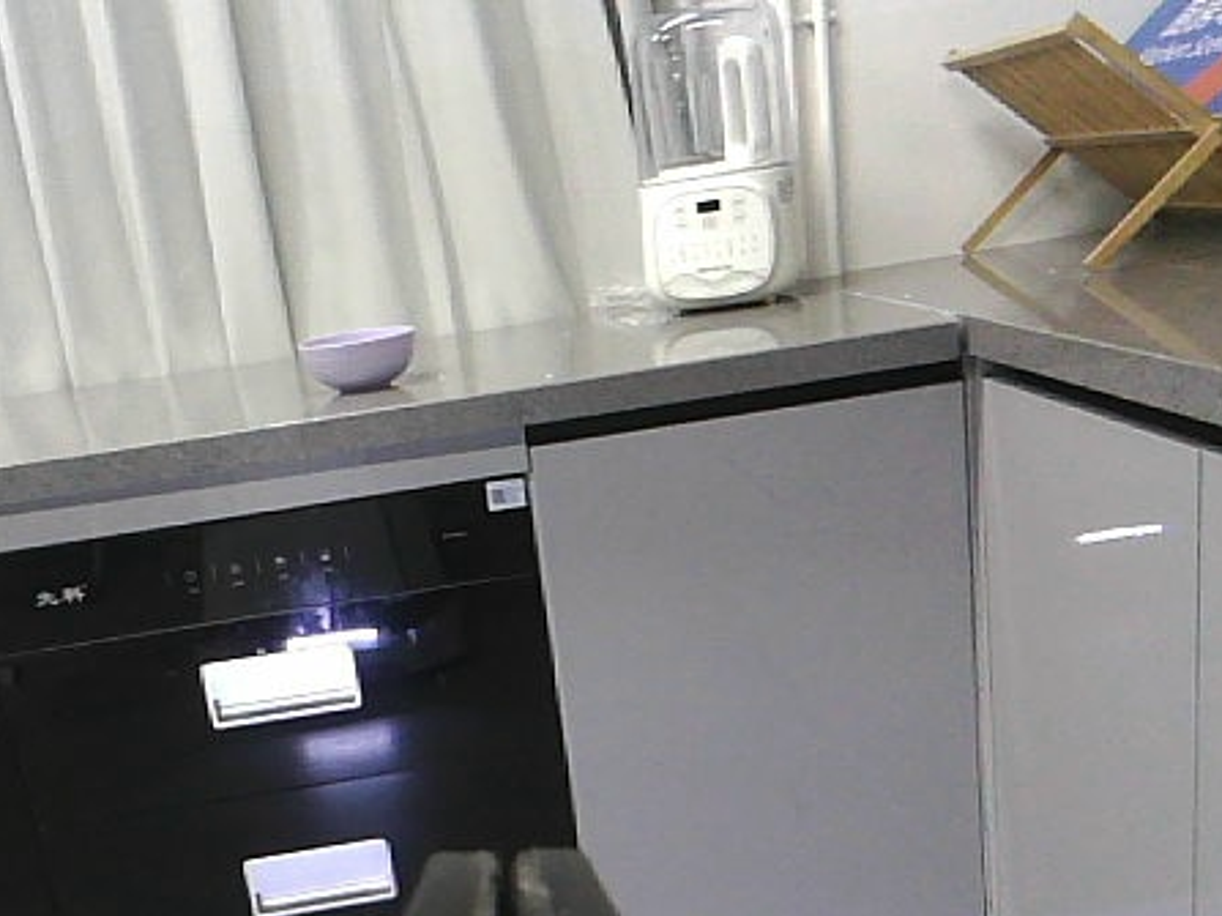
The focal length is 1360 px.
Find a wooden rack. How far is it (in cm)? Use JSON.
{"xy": [1127, 124], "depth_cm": 158.8}
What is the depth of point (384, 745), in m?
1.489
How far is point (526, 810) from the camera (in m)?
1.526
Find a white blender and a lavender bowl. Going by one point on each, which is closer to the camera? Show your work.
White blender: at (723, 165), depth: about 168.9 cm
Lavender bowl: at (362, 359), depth: about 145.7 cm
Compare the depths: 145.7 < 168.9
Answer: lavender bowl
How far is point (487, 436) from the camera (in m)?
1.386
